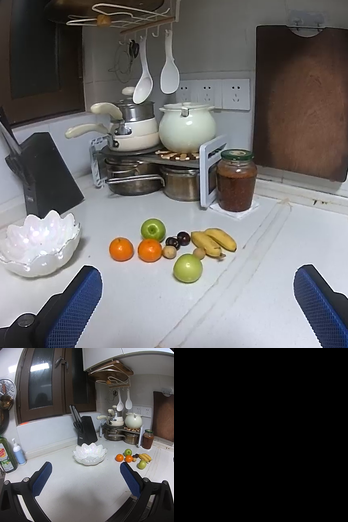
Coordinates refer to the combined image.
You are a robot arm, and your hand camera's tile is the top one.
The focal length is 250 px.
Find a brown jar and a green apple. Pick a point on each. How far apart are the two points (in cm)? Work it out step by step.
Brown jar: at (236, 181), depth ≈ 58.1 cm
Green apple: at (152, 230), depth ≈ 48.8 cm
Offset in the image plane ≈ 20.8 cm
Depth offset = 58.1 - 48.8 = 9.3 cm
Distance = √(offset in the image plane² + depth offset²) = √(20.8² + 9.3²) = 22.8 cm
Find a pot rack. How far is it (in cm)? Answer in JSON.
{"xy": [212, 173], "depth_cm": 62.5}
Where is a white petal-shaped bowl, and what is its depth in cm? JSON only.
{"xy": [38, 248], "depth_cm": 46.4}
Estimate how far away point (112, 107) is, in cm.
56.9
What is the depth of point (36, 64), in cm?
58.0
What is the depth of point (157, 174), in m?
0.71
